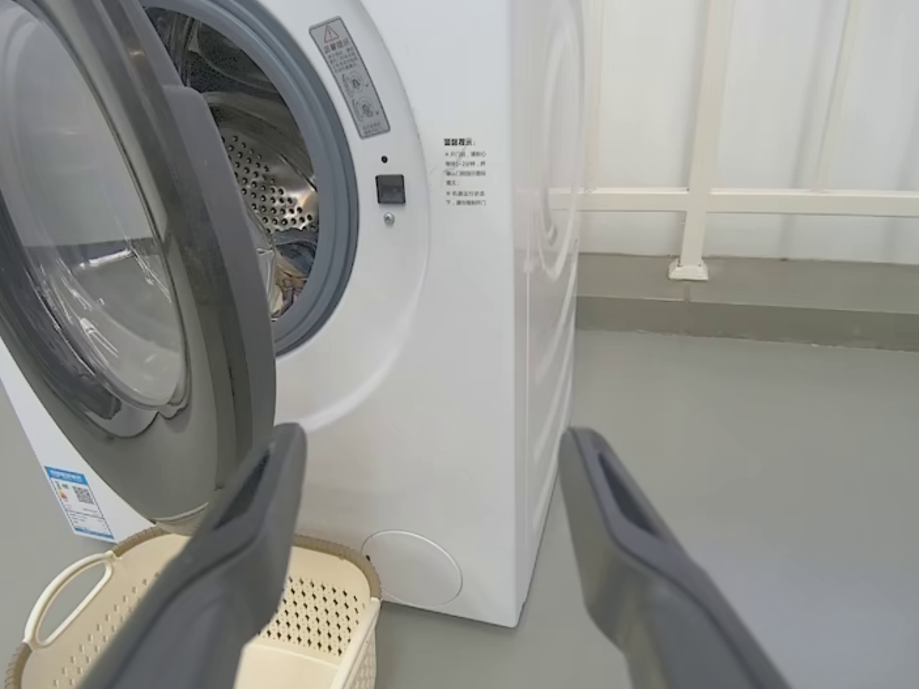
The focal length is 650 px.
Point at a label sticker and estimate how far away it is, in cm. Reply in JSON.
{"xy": [328, 34], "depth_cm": 43.1}
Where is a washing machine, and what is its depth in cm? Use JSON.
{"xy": [235, 100], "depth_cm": 50.3}
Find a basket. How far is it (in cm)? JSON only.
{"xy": [311, 655], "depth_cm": 62.6}
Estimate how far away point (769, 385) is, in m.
1.021
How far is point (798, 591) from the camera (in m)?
0.655
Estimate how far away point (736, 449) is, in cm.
88.4
